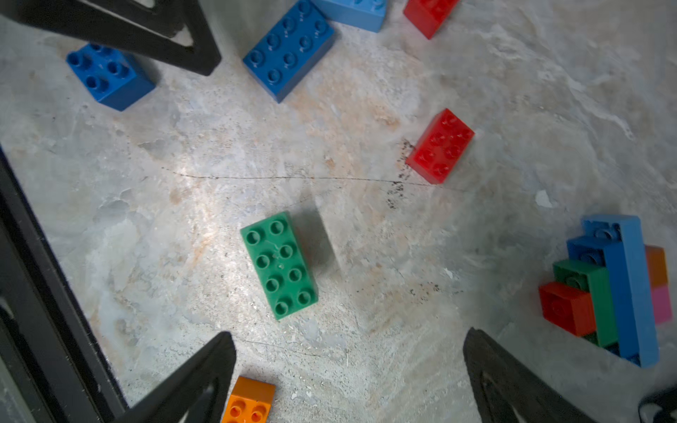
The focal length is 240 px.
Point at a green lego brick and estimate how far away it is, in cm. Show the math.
Position in the image: (269, 237)
Endpoints: (263, 220), (299, 310)
Span in pixels = √((299 - 263)² + (310 - 220)²) = 97 px
True span ≈ 6.3 cm
Depth = focal length · true span / span in pixels = 240 · 6.3 / 97 = 15.6 cm
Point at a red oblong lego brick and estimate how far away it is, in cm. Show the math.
Position in the image: (447, 135)
Endpoints: (422, 135), (458, 159)
Span in pixels = √((458 - 422)² + (159 - 135)²) = 43 px
True span ≈ 3.3 cm
Depth = focal length · true span / span in pixels = 240 · 3.3 / 43 = 18.4 cm
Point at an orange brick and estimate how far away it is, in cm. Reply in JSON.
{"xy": [252, 394], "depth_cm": 18.7}
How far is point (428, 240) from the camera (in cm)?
21.4
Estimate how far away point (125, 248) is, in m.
0.184
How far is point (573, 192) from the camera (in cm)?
22.9
